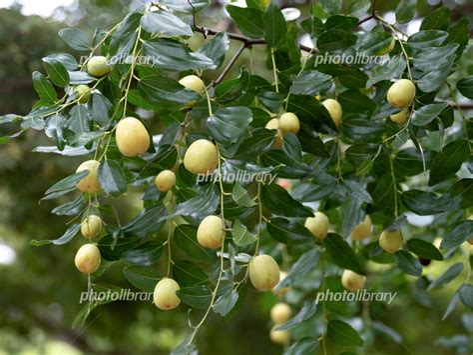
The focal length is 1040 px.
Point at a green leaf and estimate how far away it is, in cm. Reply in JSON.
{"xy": [175, 56], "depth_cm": 70.8}
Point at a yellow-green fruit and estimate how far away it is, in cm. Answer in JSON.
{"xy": [132, 137], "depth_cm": 70.2}
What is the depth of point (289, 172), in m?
0.803
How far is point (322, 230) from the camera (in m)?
0.902
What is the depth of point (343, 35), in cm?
78.9
